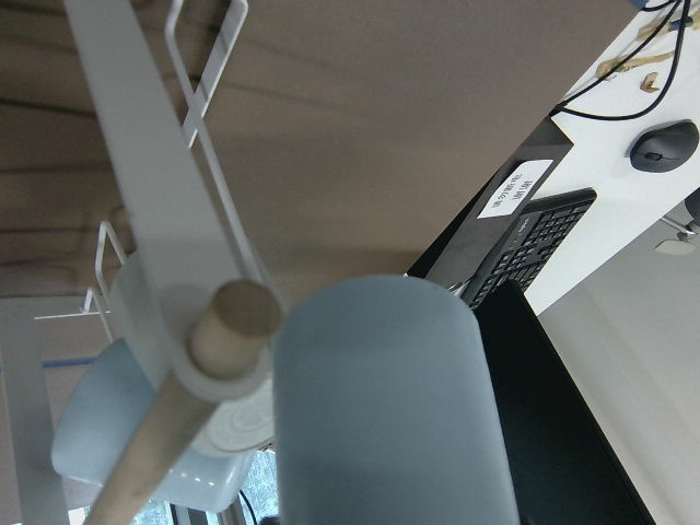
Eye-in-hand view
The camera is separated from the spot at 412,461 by 10cm.
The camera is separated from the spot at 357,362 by 11cm.
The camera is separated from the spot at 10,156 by 24cm.
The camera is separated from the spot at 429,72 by 30cm.
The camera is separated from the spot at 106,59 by 14cm.
